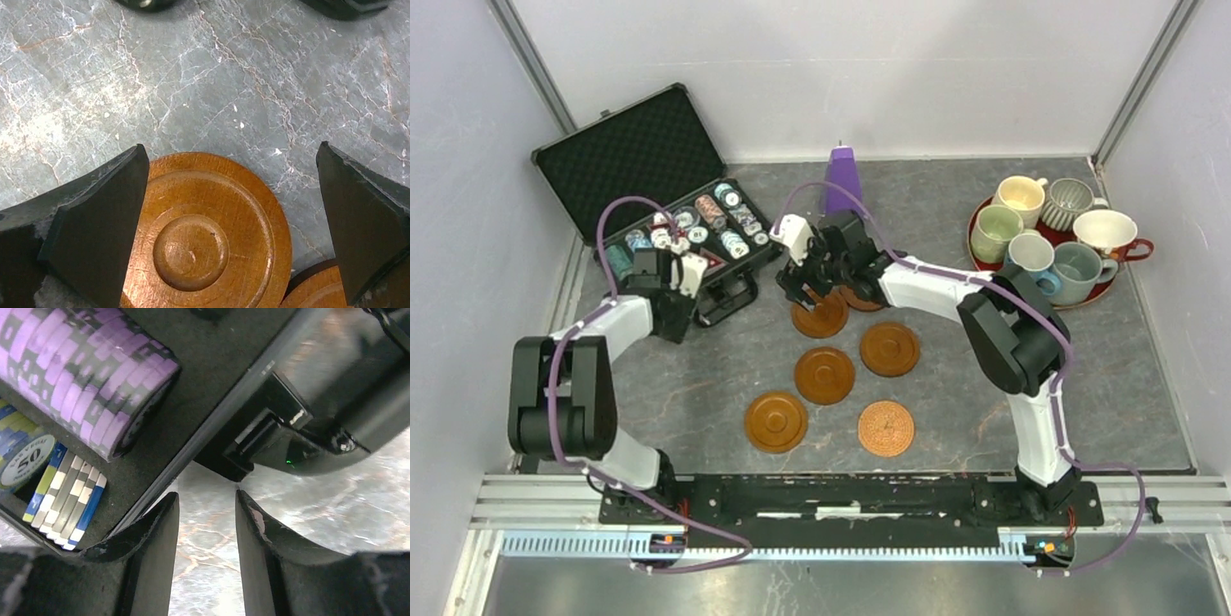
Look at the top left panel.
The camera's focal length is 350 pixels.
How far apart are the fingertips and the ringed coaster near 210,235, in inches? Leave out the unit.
2.7
